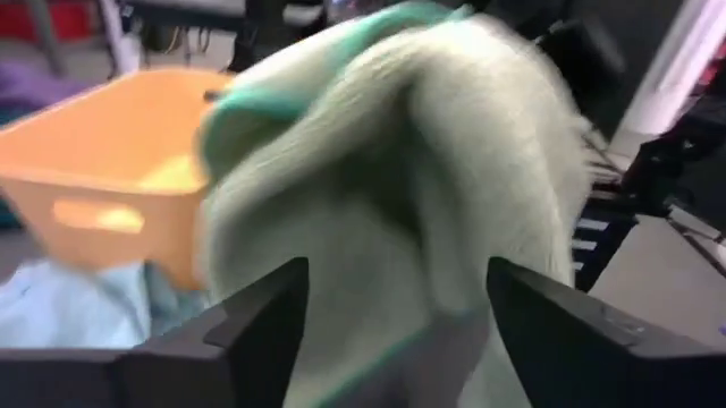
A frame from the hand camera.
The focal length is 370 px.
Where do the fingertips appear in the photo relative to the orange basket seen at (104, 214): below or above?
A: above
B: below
B
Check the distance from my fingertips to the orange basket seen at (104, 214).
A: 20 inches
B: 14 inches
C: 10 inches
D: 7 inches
C
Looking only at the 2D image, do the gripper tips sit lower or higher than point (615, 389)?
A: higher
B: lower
A
